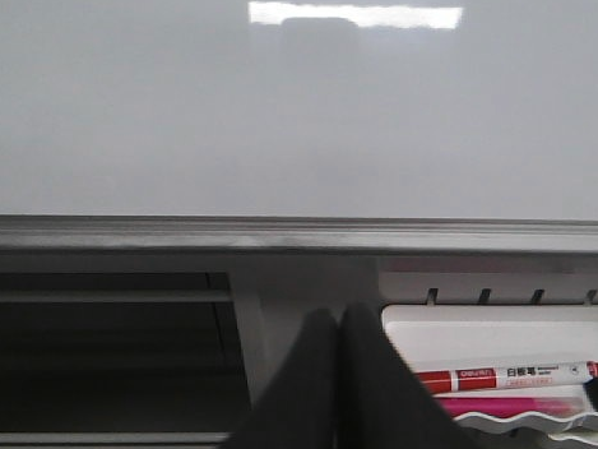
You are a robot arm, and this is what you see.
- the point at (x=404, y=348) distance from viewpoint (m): 0.468
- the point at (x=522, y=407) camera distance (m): 0.429
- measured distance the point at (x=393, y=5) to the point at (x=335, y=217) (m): 0.118
